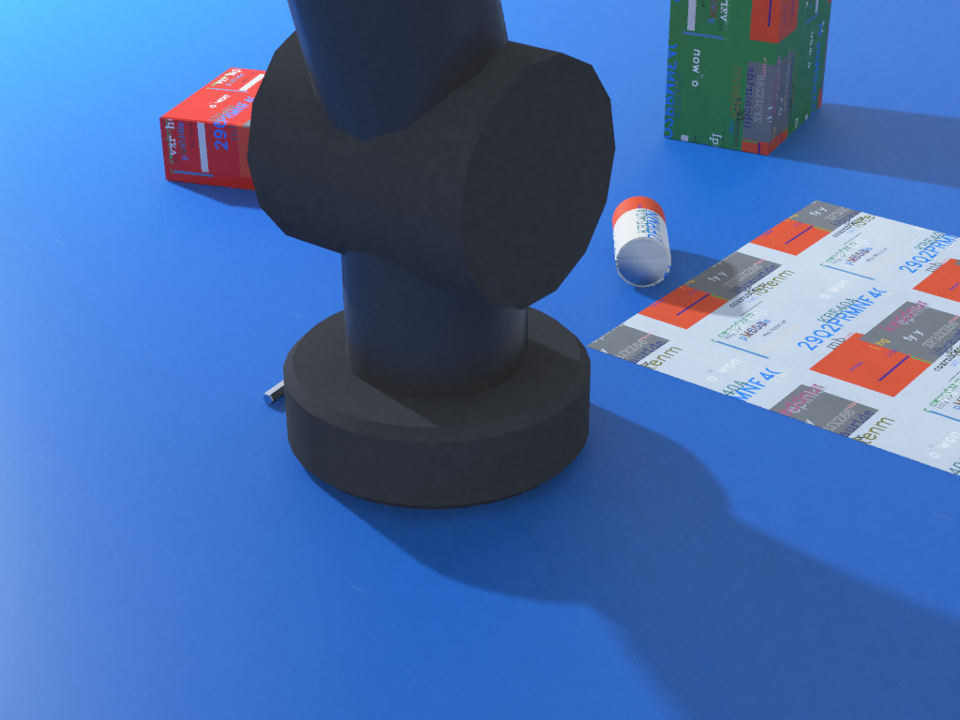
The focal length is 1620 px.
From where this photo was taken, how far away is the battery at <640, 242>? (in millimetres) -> 753 mm
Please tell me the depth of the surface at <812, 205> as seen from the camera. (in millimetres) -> 849 mm
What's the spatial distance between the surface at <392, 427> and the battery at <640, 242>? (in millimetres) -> 214 mm
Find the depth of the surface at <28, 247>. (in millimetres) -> 808 mm
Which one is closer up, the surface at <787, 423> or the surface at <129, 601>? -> the surface at <129, 601>
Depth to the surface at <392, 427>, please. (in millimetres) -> 584 mm
